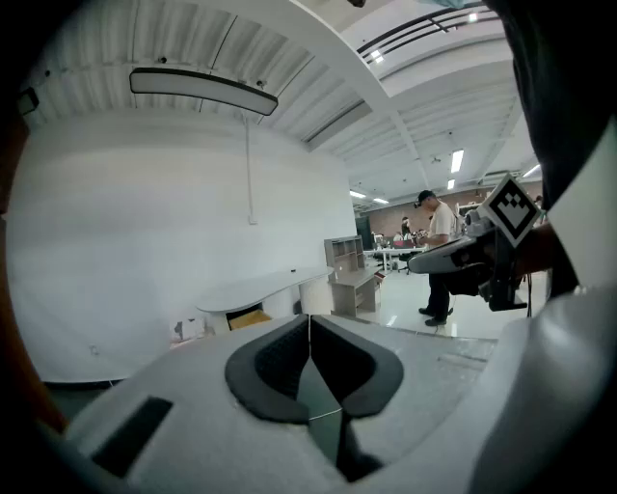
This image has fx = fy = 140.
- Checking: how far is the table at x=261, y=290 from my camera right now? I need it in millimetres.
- That's 930 mm.
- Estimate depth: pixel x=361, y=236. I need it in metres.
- Roughly 2.607 m from the viewpoint.
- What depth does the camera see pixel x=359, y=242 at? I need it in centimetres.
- That's 256.8 cm.
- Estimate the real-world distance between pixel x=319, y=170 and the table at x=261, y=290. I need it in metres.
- They're about 2.057 m apart.
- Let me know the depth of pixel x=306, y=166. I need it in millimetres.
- Around 2017 mm.
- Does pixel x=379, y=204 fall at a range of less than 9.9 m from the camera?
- Yes.
